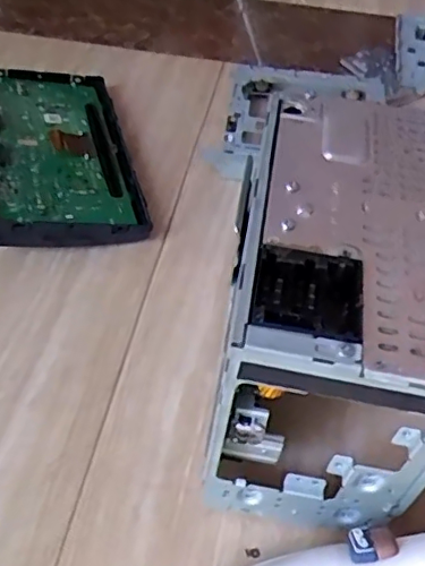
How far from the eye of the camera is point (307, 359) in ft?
0.759

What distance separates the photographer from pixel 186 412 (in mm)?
388

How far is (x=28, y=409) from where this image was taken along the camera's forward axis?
15.05 inches

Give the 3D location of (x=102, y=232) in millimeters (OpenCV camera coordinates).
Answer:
(-79, -36, 455)

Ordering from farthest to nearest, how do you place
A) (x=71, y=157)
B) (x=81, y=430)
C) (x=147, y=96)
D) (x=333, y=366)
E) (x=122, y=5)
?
(x=122, y=5), (x=147, y=96), (x=71, y=157), (x=81, y=430), (x=333, y=366)

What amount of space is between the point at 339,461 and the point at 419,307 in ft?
0.293

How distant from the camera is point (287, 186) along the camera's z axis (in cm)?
29.2

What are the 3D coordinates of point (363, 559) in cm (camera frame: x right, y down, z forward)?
(6.4, 11.8, 27.0)

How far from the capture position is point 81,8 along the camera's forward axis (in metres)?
0.676

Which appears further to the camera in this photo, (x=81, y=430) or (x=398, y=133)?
(x=81, y=430)

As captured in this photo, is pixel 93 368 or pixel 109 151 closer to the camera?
pixel 93 368

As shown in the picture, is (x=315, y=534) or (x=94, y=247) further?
(x=94, y=247)

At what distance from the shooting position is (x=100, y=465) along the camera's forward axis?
360 mm

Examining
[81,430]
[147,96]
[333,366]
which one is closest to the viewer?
[333,366]

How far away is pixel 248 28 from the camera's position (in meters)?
0.680

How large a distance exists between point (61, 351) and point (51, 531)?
0.382ft

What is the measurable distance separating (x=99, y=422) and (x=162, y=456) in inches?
1.72

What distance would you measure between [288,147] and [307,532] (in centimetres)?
20.5

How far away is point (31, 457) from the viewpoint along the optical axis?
0.358 meters

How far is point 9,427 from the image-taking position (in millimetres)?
373

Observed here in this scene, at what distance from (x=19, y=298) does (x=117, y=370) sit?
0.302ft

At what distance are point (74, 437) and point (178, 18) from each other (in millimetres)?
489

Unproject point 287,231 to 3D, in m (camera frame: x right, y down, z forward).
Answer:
(0.032, -0.022, 0.275)
